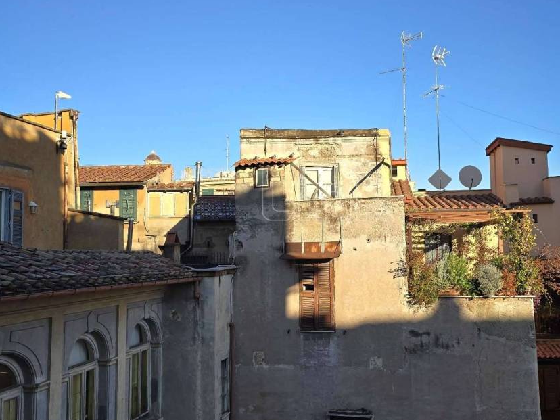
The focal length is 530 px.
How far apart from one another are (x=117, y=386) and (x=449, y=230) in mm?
9140

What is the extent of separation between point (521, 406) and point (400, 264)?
4.40 metres

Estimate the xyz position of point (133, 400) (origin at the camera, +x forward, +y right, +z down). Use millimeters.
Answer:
(11516, -3013, 3965)

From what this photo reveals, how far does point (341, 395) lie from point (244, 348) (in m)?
2.82

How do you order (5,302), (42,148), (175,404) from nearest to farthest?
(5,302), (175,404), (42,148)

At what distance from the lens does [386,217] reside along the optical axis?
13.6m

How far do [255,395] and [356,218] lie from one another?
17.5 feet

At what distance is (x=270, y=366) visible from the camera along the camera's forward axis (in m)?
14.1

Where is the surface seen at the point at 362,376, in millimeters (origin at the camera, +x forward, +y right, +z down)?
(13426, 2116, 4223)

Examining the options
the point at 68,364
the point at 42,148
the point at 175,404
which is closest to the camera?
the point at 68,364

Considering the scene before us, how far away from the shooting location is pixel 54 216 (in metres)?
15.3

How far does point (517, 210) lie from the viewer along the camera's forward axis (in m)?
13.1

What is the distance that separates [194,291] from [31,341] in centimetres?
463

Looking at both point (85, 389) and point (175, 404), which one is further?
point (175, 404)

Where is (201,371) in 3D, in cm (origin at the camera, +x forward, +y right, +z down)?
(1254, -176, 372)

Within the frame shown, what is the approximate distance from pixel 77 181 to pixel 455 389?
13.5 m

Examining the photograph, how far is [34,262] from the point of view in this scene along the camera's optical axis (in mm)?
8197

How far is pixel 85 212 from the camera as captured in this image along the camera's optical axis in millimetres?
16265

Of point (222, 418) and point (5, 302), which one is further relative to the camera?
point (222, 418)

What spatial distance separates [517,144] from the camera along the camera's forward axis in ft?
62.6

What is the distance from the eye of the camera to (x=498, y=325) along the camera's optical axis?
12.6 meters

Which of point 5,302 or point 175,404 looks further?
point 175,404

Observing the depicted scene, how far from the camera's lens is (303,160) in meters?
16.0
